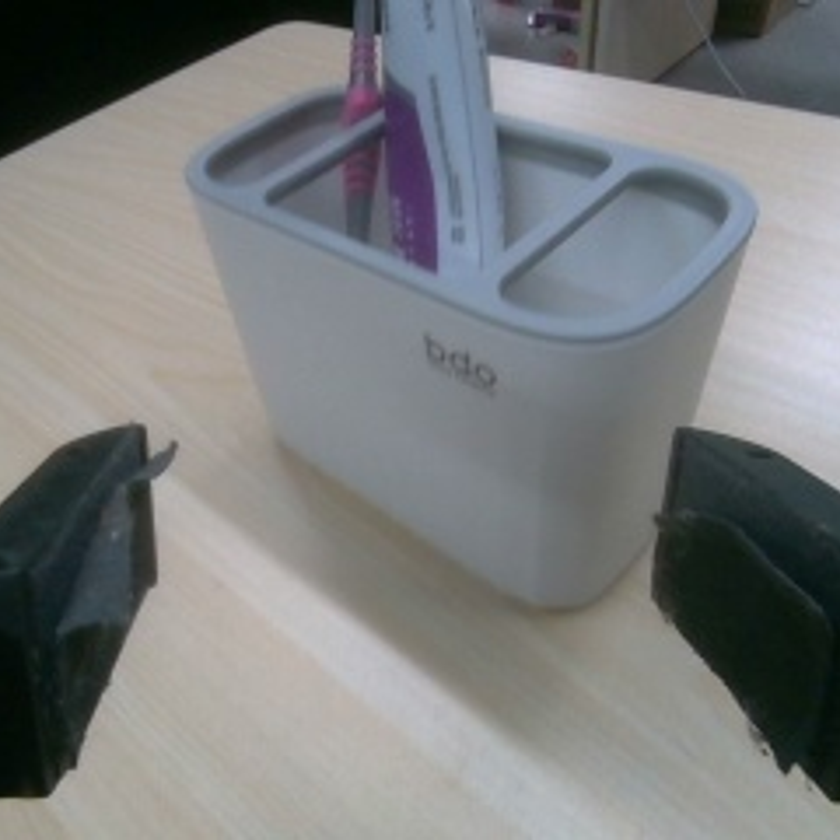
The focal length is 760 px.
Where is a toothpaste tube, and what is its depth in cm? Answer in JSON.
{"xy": [435, 71], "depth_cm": 20.3}
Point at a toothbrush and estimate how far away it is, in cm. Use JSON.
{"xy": [365, 96], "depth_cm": 23.6}
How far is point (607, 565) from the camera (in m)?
0.220
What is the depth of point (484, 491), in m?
0.207
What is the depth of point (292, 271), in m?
0.205
